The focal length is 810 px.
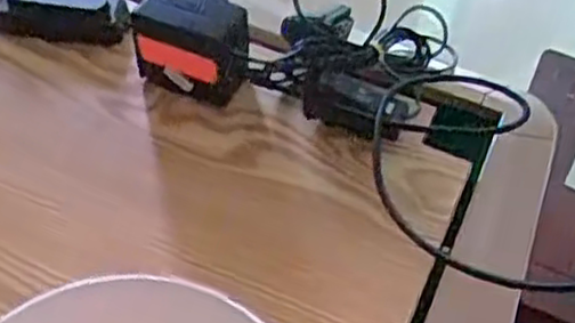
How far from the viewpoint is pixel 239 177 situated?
598 millimetres

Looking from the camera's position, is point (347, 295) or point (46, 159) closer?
point (347, 295)

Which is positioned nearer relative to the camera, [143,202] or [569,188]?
[143,202]

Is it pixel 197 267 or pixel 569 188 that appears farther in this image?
pixel 569 188

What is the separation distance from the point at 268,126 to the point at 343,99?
62mm

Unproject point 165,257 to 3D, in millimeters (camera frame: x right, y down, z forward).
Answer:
(-82, 65, 551)

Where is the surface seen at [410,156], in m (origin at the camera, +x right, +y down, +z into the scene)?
(0.093, -0.003, 0.611)

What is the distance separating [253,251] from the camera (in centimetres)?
55.7

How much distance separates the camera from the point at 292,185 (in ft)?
1.941

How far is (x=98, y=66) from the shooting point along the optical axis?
0.667m

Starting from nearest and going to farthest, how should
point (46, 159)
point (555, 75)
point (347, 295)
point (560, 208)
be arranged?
point (347, 295)
point (46, 159)
point (560, 208)
point (555, 75)

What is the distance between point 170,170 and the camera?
0.601m

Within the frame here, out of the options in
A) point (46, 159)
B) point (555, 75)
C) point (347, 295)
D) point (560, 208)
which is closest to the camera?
point (347, 295)

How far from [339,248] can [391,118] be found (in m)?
0.107

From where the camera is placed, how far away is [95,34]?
0.678 metres

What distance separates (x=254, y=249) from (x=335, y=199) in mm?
73

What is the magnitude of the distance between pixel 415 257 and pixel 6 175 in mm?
295

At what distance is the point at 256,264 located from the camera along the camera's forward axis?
551 mm

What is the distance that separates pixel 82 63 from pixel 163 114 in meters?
0.088

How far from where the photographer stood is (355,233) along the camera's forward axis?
57.0cm

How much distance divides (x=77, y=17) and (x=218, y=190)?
20.6 centimetres

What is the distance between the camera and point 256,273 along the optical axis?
547mm

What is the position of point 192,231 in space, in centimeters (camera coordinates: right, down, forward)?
(-6.6, 4.9, 56.6)
